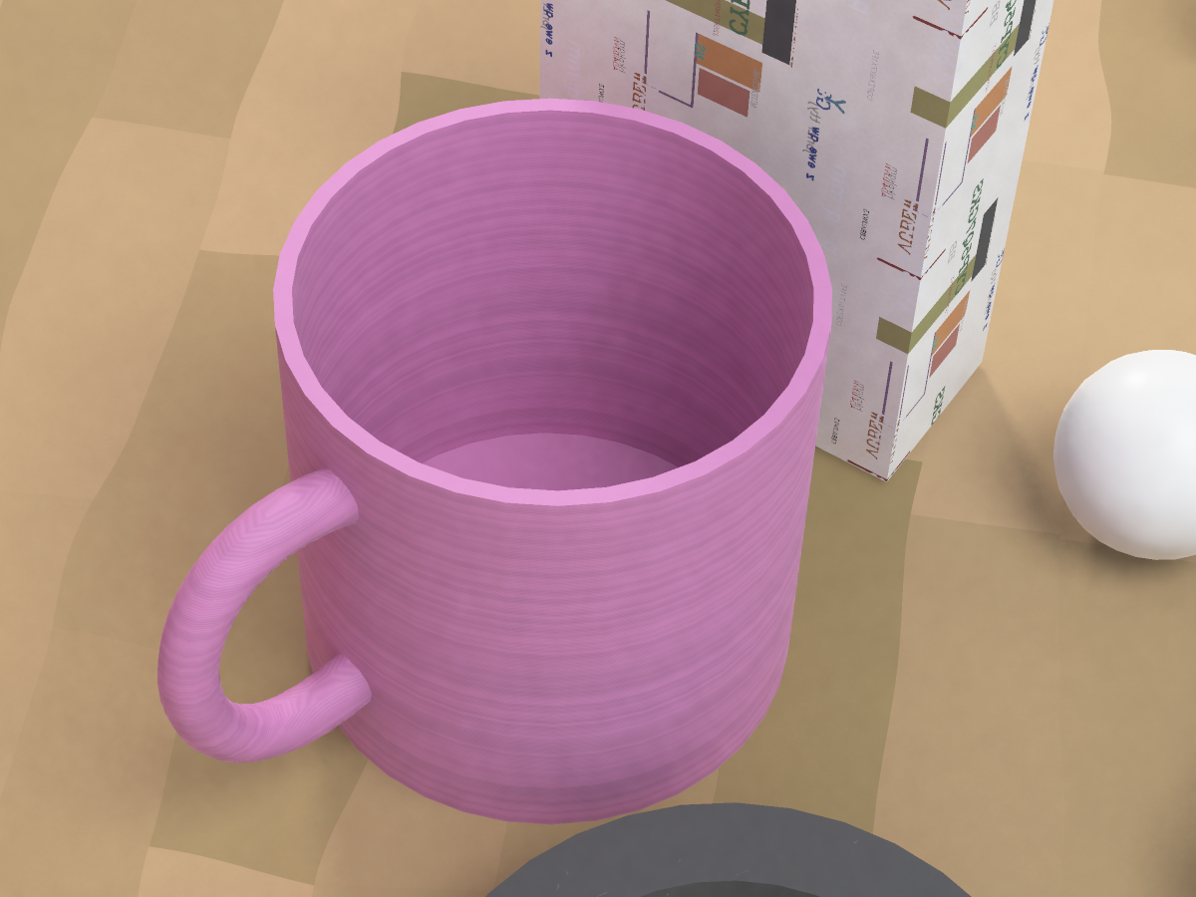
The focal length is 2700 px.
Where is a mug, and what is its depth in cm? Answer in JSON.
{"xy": [529, 371], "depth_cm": 51.8}
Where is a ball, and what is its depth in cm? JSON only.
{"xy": [1133, 454], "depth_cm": 49.4}
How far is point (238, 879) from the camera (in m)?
0.470
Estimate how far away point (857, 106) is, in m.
0.467
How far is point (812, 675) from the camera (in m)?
0.501
